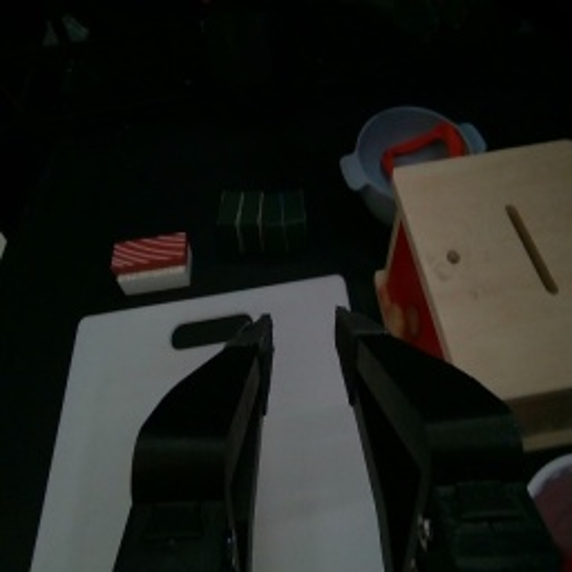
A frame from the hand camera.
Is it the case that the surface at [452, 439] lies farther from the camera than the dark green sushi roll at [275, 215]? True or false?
False.
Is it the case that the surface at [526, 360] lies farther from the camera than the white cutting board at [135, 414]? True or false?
False.
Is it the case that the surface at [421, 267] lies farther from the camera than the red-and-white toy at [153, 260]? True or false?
False.
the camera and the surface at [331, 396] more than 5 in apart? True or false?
True.
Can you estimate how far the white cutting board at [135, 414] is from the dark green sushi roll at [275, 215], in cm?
Approximately 18.3 cm.
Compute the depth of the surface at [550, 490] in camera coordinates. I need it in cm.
About 17.9 cm.
